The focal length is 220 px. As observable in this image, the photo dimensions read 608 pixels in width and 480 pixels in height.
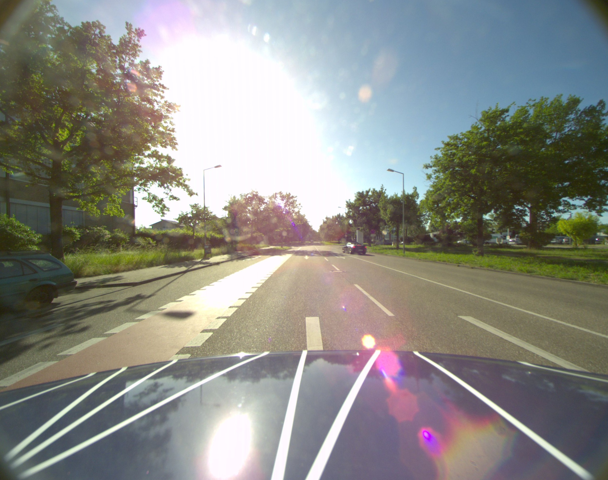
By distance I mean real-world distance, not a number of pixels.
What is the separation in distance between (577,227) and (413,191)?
57.7 feet

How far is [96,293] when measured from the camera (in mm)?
7654

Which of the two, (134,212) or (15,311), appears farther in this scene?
(134,212)

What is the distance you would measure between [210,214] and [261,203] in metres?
21.2

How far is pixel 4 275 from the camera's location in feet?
17.8

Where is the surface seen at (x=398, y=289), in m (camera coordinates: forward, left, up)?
(7.17, -3.15, -1.66)

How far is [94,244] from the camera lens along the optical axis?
59.4 ft

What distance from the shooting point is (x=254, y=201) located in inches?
1838

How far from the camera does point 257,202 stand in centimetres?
4330

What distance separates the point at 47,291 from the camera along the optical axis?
5839 millimetres

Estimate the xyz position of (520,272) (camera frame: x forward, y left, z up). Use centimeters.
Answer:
(1003, -1015, -151)

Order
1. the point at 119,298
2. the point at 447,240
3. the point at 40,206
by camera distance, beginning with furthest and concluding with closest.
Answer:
the point at 447,240 > the point at 40,206 > the point at 119,298

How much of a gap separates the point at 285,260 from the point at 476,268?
12671 mm

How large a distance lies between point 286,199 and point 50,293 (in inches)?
1361

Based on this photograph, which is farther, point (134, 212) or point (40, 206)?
point (134, 212)

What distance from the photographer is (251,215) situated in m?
44.2

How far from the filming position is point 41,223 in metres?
16.7

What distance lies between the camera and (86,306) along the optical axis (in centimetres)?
629

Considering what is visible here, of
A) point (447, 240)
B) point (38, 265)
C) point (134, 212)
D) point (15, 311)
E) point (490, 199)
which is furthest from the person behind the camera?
point (447, 240)

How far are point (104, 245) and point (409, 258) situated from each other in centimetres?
2943

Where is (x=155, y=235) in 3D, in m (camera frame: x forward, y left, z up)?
(24.91, 17.03, 0.44)

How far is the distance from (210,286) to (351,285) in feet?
17.9

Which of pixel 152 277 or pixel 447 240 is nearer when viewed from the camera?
pixel 152 277
